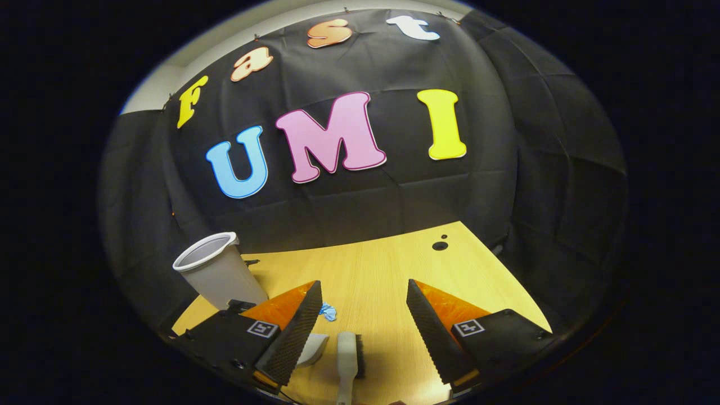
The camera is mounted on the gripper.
nearer item, the point at (x=376, y=313) vs the point at (x=367, y=156) ... point at (x=376, y=313)
line length the point at (x=413, y=170) to the point at (x=444, y=89) (cm) ... 41.4
depth at the point at (x=499, y=136) (cm) ... 55.4
estimated 3D distance, the point at (x=376, y=313) to the point at (x=432, y=111) (cm) ... 75.3
